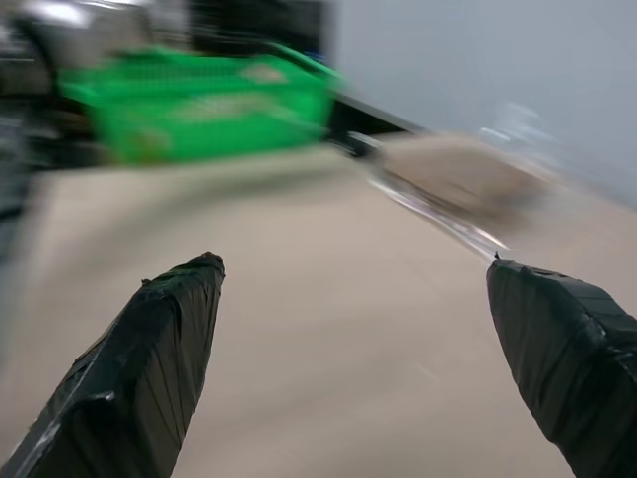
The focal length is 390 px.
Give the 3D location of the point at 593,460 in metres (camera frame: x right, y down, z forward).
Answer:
(0.045, 0.036, 0.063)

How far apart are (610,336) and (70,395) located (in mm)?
83

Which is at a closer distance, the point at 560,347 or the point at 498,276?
the point at 560,347

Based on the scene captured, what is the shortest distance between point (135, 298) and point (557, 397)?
7.9 cm

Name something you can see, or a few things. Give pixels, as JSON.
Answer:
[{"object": "bag", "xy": [469, 178]}, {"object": "basket", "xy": [199, 99]}]

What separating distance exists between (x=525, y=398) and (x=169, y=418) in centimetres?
7.0

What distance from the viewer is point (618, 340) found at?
2.36 inches

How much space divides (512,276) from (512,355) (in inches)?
0.69

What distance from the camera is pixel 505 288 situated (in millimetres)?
91

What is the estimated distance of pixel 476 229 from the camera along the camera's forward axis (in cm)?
44.7

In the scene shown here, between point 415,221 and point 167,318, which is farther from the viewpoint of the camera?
point 415,221

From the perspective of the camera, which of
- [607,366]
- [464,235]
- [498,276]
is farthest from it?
[464,235]

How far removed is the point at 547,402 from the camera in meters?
0.073

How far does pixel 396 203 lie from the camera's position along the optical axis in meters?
0.532

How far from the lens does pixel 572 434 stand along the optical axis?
67 mm

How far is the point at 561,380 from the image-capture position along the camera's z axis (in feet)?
0.225

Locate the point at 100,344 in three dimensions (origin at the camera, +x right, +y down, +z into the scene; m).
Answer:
(-0.034, 0.017, 0.063)

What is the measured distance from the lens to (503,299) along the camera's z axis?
9.2cm
